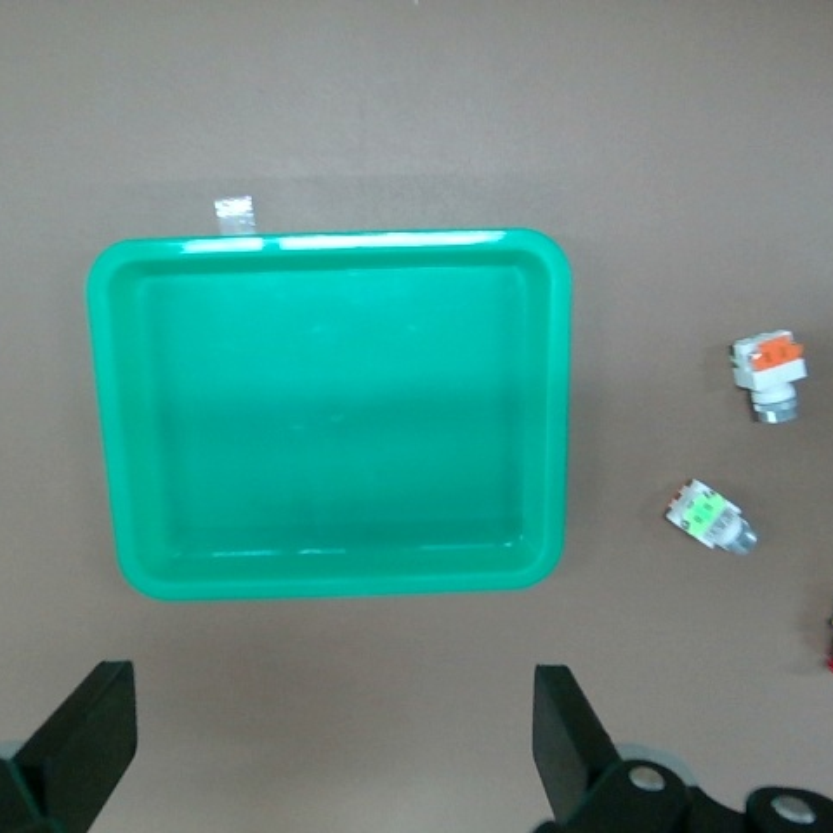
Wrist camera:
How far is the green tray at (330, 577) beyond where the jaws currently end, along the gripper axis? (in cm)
34.1
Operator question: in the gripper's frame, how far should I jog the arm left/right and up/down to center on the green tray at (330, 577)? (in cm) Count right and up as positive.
(-2.7, -8.4)
